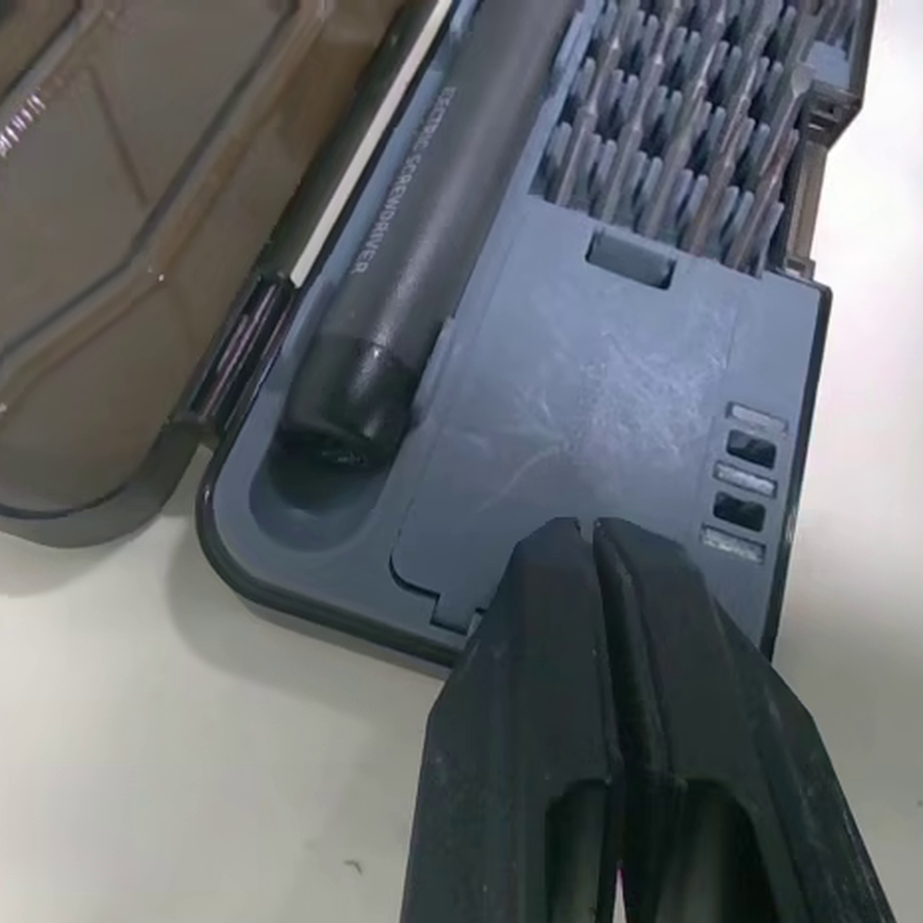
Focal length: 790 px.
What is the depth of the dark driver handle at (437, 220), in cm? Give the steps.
Real size ≈ 1.5 cm
Edge pixels: (386, 199), (482, 239)
Size in pixels = √((482 − 386)² + (239 − 199)²) = 104 px
Distance = focal length × real size ÷ size in pixels = 790 × 1.5 ÷ 104 = 11.4 cm
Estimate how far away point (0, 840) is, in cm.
9.8
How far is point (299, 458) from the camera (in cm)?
10.6
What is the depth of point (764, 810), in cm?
5.7
